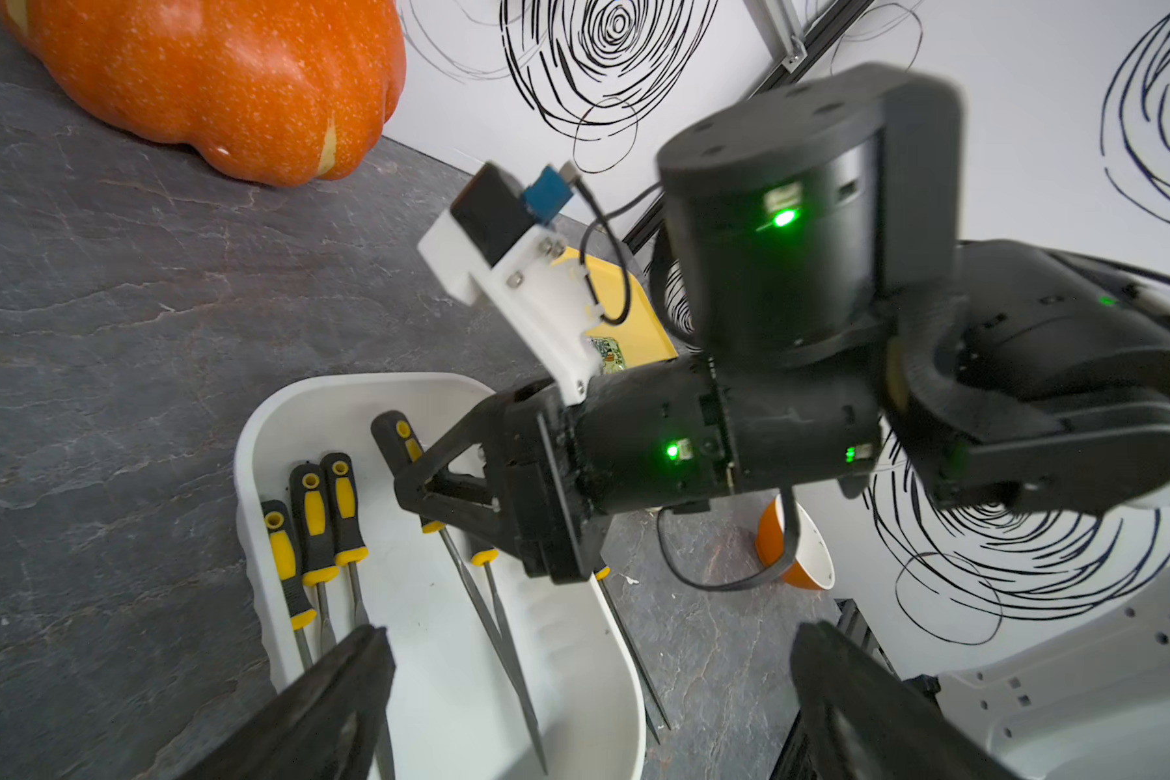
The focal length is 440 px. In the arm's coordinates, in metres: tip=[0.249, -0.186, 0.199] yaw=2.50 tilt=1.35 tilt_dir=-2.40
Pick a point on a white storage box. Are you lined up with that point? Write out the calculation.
White storage box: at (454, 713)
Where the gripper would land if it went straight down: (311, 765)
Offset right in the picture ≈ 0.064 m
Offset up in the picture ≈ 0.028 m
Picture right, in the arm's axes = (cos(yaw), sin(yaw)) = (cos(2.50), sin(2.50)) = (-0.801, 0.598)
Picture up, in the arm's axes = (-sin(yaw), cos(yaw)) = (-0.598, -0.801)
Move = offset right × picture right + offset up × picture up = 0.064 × (-0.801, 0.598) + 0.028 × (-0.598, -0.801) = (-0.068, 0.016) m
Target = tip + move = (0.249, -0.186) + (-0.068, 0.016) = (0.181, -0.170) m
Distance to move = √((-0.068)² + 0.016²) = 0.070 m
Lined up (within 0.02 m)? 0.070 ≥ 0.02, so no
